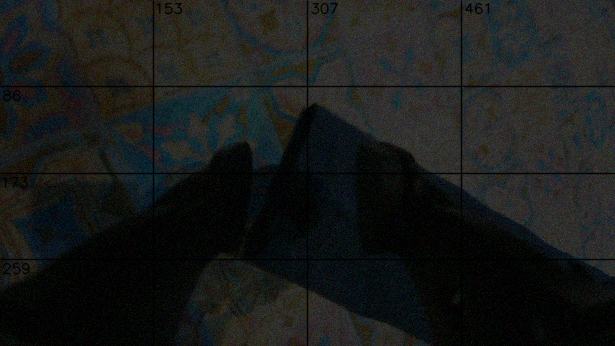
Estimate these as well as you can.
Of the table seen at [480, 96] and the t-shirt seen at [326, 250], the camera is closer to the t-shirt.
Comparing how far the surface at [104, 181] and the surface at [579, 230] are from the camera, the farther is the surface at [579, 230].
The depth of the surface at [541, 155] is 31.4 cm.
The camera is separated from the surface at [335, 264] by 18.7 cm.
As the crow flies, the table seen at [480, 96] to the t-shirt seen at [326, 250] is 23.2 cm.
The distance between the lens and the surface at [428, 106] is 24.3 cm.
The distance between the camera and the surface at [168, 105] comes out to 16.0 cm.
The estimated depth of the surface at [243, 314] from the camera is 17.5 cm.
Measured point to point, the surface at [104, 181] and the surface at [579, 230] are 52.0 cm apart.
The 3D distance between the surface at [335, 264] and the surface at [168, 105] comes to 15.2 cm.
